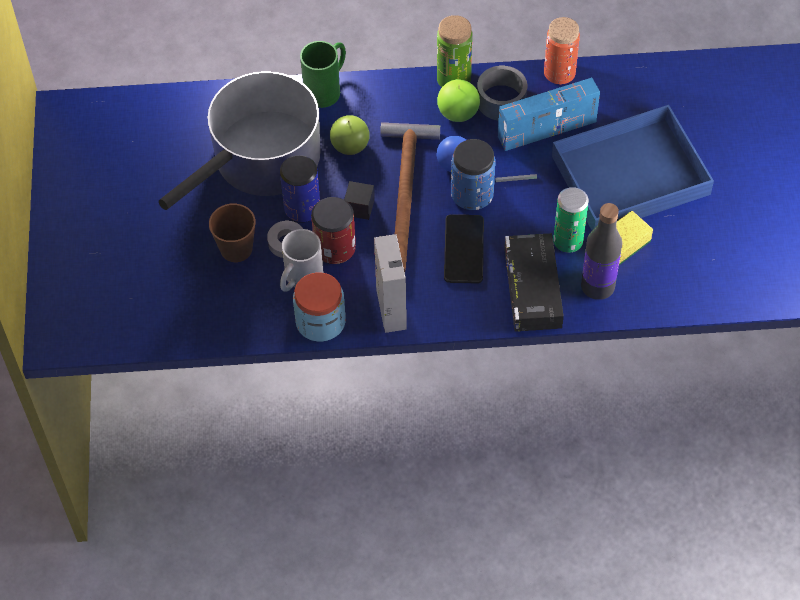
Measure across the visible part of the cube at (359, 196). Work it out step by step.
Real size: about 6.3 cm
Edges: (356, 217), (362, 183)
Size in the image = sqrt((362 - 356)^2 + (217 - 183)^2) = 35 px
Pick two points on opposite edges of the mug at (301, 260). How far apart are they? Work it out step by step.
Real size: about 8.7 cm
Edges: (301, 229), (301, 278)
Size in the image = 278 - 229 = 49 px
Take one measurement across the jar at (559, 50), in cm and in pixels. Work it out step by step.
Real size: about 5.7 cm
Edges: (546, 49), (577, 52)
Size in the image = sqrt((577 - 546)^2 + (52 - 49)^2) = 31 px
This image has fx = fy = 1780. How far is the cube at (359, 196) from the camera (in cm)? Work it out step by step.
Depth = focal length * real size / size in the image = 1780 * 6.3 / 35 = 320.4 cm
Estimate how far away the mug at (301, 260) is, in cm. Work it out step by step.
Depth = focal length * real size / size in the image = 1780 * 8.7 / 49 = 316.0 cm
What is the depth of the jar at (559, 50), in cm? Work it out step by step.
Depth = focal length * real size / size in the image = 1780 * 5.7 / 31 = 327.3 cm
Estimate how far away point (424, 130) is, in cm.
329.5
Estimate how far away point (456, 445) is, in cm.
374.9
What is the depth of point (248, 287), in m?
3.148
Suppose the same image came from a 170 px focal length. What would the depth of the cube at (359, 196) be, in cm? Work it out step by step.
Depth = focal length * real size / size in the image = 170 * 6.3 / 35 = 30.6 cm
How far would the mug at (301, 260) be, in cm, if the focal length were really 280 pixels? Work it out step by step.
Depth = focal length * real size / size in the image = 280 * 8.7 / 49 = 49.7 cm
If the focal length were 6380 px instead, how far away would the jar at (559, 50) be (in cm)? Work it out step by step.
Depth = focal length * real size / size in the image = 6380 * 5.7 / 31 = 1173.1 cm
